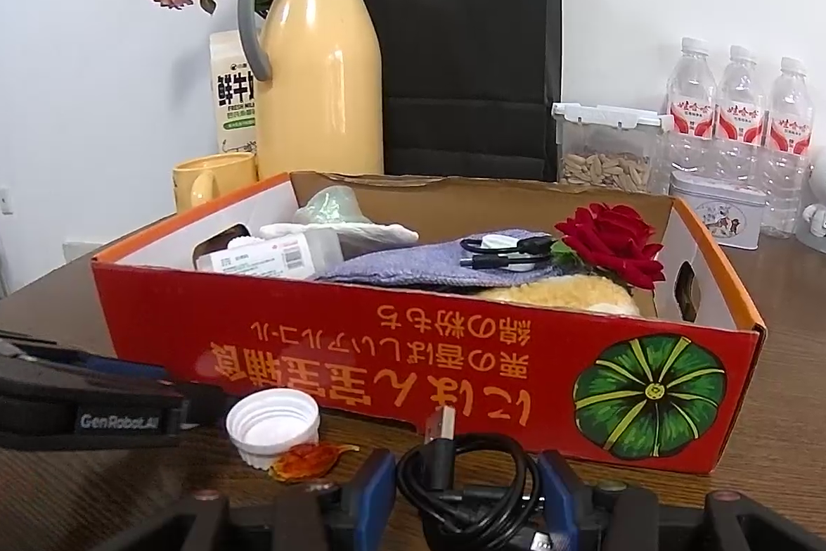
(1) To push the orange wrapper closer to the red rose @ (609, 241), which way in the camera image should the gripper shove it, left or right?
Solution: Right.
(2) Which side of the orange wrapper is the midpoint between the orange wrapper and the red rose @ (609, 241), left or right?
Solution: Right.
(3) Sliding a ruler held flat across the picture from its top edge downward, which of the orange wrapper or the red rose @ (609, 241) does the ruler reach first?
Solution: The red rose.
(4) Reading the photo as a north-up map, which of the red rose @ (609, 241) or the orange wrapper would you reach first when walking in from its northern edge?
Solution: The red rose.
